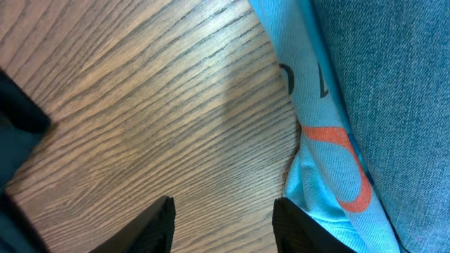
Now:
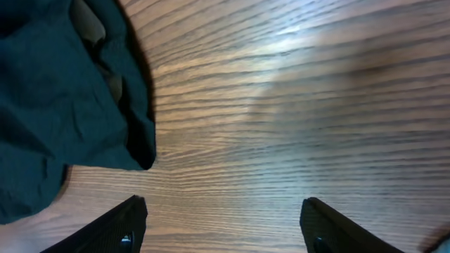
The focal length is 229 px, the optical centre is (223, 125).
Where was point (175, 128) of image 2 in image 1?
[59, 178]
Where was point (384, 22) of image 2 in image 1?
[143, 35]
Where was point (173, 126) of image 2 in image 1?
[56, 176]
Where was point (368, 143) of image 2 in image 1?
[194, 130]
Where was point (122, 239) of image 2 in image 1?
on the gripper
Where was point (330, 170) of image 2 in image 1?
[185, 162]
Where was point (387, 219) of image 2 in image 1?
[246, 183]
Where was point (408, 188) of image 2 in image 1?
[242, 152]
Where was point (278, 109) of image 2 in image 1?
[119, 130]
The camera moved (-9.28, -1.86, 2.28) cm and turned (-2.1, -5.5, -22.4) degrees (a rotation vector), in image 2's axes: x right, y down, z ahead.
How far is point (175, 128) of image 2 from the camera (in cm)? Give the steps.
Match in image 1: (59, 178)
Lens distortion: small
With the camera's turn undone = (59, 178) rotated by (2.1, 5.5, 22.4) degrees = (85, 109)
Disparity in x = 85 - 175 = -90 px
Pixels from centre = 85 - 223 = -138 px
Depth = (focal length × move right - pixels from centre × move ahead) / disparity = (229 × (-9.28) - (-138) × 2.28) / (-90) = (-2125.12 - (-314.64)) / (-90) = -1810.48 / (-90) = 20.1 cm
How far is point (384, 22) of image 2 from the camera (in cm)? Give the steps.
Match in image 1: (143, 35)
Lens distortion: small
With the camera's turn undone = (143, 35) rotated by (2.1, 5.5, 22.4) degrees = (207, 8)
Disparity in x = 207 - 384 = -177 px
Pixels from centre = 207 - 223 = -16 px
Depth = (focal length × move right - pixels from centre × move ahead) / disparity = (229 × (-9.28) - (-16) × 2.28) / (-177) = (-2125.12 - (-36.48)) / (-177) = -2088.64 / (-177) = 11.8 cm
